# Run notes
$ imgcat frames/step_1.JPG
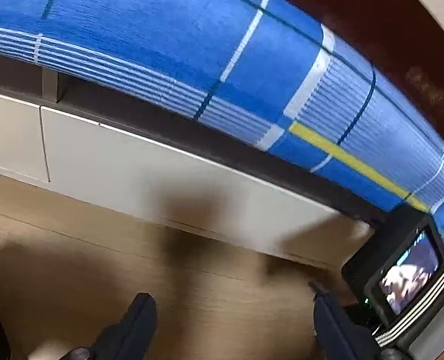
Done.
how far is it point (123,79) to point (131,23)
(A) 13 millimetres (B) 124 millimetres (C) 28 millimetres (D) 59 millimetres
(C) 28 millimetres

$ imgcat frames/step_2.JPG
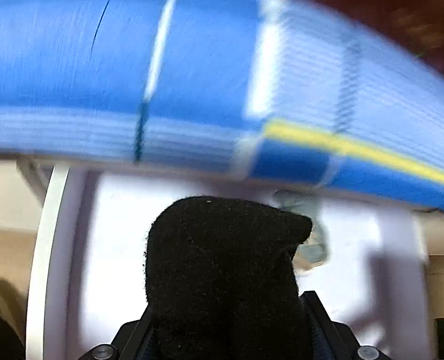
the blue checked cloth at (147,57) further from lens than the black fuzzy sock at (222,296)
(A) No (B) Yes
(B) Yes

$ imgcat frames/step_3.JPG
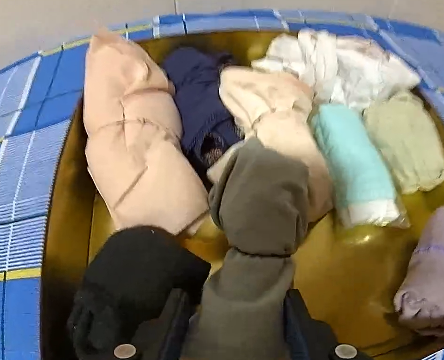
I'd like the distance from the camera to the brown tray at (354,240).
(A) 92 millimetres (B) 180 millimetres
(B) 180 millimetres

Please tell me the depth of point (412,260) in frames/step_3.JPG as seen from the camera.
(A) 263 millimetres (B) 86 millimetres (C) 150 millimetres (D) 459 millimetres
(C) 150 millimetres

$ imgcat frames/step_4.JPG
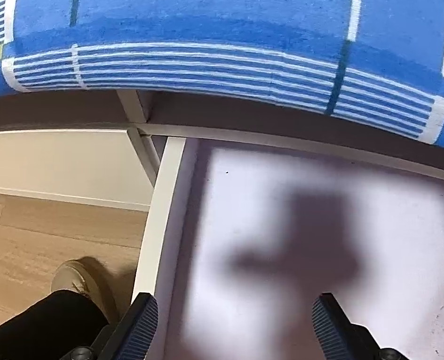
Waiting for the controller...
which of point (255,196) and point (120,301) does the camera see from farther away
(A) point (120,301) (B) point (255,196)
(A) point (120,301)

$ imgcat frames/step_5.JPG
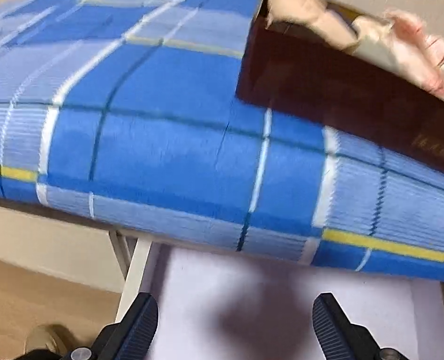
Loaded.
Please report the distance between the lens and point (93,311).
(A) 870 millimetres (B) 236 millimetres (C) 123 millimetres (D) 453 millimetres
(D) 453 millimetres

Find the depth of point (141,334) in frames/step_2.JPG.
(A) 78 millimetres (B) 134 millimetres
(A) 78 millimetres

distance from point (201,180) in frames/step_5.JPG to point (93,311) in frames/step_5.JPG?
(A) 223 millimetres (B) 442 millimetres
(B) 442 millimetres

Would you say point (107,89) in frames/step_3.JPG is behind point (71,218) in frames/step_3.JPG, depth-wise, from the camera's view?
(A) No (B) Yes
(B) Yes

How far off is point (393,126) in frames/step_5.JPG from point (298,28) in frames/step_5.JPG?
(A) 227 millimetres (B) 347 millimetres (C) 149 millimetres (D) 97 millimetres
(D) 97 millimetres

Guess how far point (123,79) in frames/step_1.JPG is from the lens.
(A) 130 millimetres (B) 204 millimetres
(A) 130 millimetres

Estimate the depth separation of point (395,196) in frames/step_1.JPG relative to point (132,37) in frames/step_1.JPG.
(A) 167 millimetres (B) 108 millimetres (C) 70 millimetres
(C) 70 millimetres

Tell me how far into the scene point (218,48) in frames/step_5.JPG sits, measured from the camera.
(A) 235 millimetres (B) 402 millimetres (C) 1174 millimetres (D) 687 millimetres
(A) 235 millimetres

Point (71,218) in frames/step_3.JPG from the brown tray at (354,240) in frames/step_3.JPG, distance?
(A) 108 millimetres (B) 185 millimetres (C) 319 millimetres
(B) 185 millimetres

